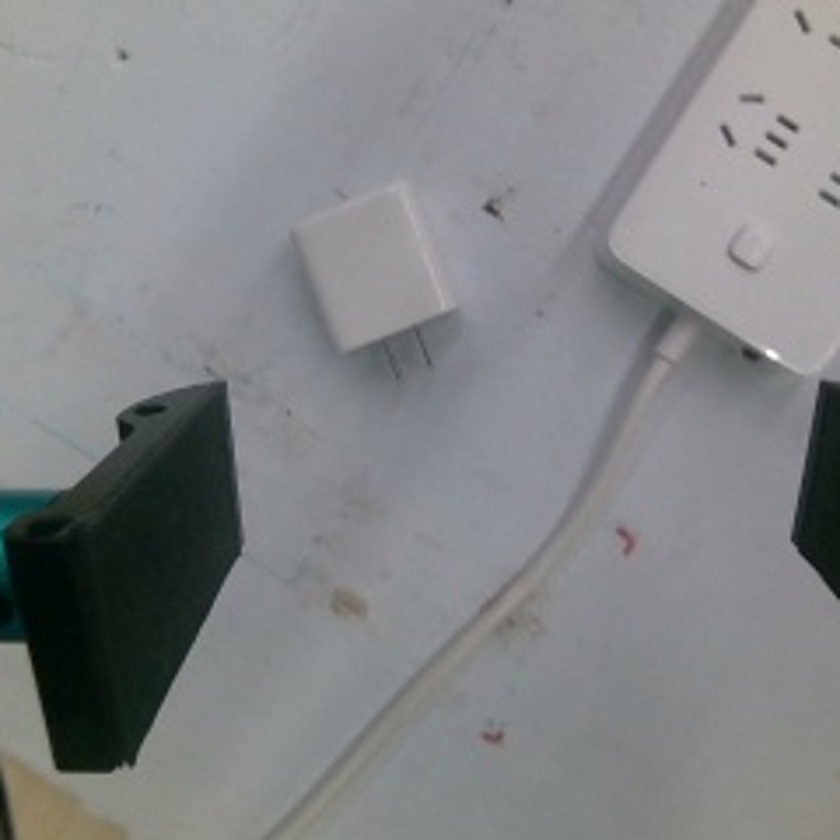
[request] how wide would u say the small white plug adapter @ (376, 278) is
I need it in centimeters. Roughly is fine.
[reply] 4 cm
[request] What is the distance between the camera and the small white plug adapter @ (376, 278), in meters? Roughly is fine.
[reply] 0.26 m
